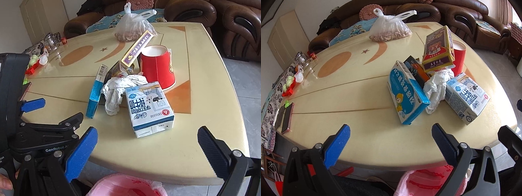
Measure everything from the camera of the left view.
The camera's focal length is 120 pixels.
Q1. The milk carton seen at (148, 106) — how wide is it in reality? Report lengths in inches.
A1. About 2.5 in.

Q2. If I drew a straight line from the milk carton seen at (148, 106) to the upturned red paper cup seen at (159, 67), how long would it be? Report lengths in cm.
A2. Approximately 8.1 cm.

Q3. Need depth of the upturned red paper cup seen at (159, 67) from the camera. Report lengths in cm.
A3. It's 23.2 cm away.

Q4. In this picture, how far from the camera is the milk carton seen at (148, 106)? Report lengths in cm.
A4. 19.5 cm from the camera.

